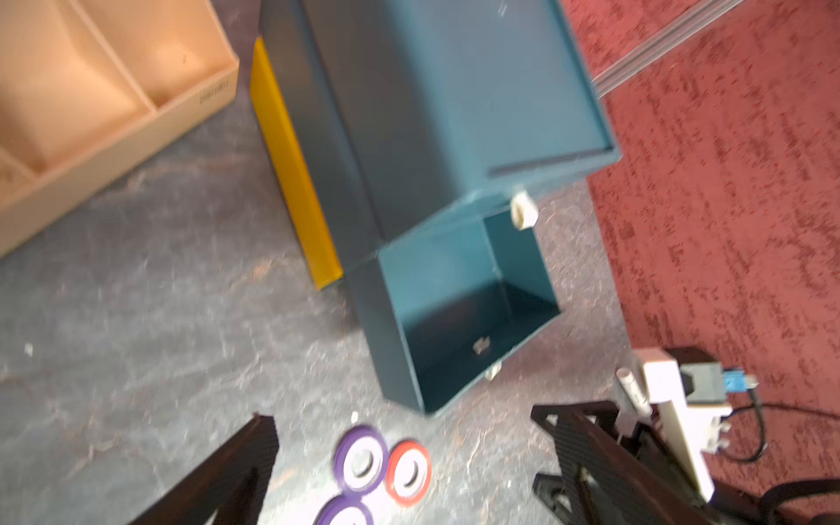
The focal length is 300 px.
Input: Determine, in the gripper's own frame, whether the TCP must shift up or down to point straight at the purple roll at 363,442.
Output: It's down in the gripper's frame.
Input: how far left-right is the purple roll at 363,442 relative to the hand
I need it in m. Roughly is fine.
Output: Roughly 0.05 meters to the left.
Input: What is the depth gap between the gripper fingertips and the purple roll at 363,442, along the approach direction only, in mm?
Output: Around 119 millimeters to go.
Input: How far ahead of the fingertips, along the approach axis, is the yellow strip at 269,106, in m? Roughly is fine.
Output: 0.22 meters in the pointing direction.
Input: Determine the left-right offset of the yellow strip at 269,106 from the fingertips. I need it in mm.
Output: Roughly 127 millimeters to the left.
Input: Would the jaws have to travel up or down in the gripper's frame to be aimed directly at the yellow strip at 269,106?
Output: Move the gripper up.
